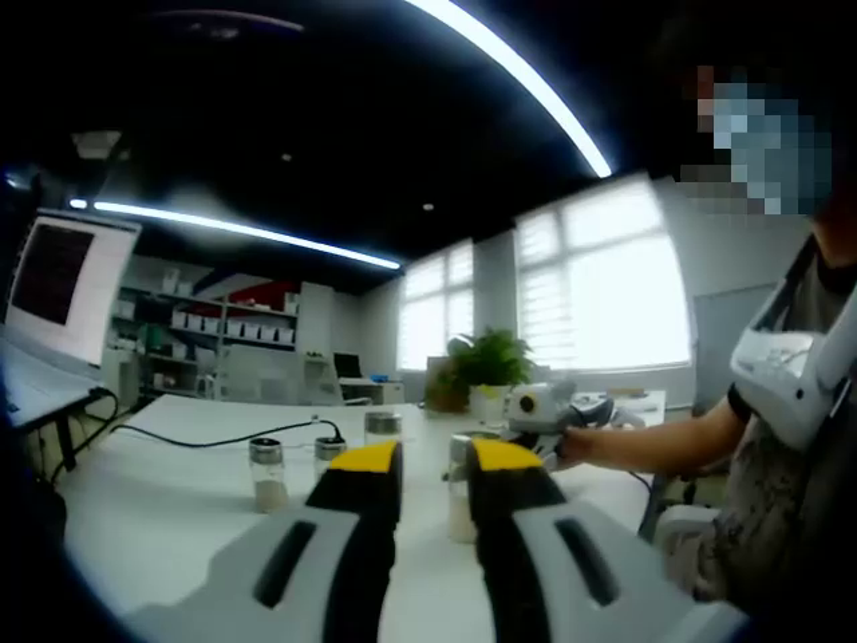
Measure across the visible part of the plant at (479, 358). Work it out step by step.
Real span ≈ 31.3 cm
Edge pixels: (453, 362), (527, 353)
Span in pixels = √((527 - 453)² + (362 - 353)²) = 75 px
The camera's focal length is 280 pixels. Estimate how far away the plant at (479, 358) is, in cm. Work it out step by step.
Distance = focal length · real span / span in pixels = 280 · 31.3 / 75 = 116.9 cm
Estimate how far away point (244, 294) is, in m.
4.307
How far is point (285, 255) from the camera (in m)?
4.579
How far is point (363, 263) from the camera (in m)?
4.974
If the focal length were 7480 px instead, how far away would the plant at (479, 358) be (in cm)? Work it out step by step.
Distance = focal length · real span / span in pixels = 7480 · 31.3 / 75 = 3121.7 cm
